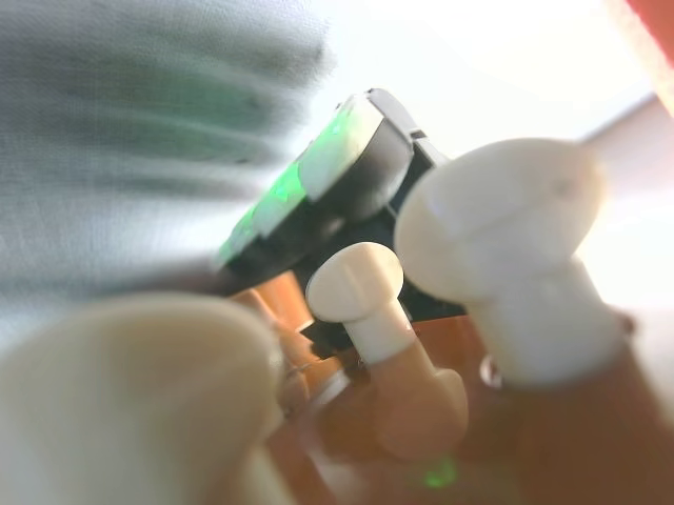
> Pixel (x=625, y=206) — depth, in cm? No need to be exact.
32 centimetres
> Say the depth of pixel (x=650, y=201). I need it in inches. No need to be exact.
12 inches
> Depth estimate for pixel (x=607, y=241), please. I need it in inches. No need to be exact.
13 inches
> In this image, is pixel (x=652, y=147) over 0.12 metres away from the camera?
yes
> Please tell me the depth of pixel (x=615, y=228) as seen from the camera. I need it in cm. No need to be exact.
33 centimetres
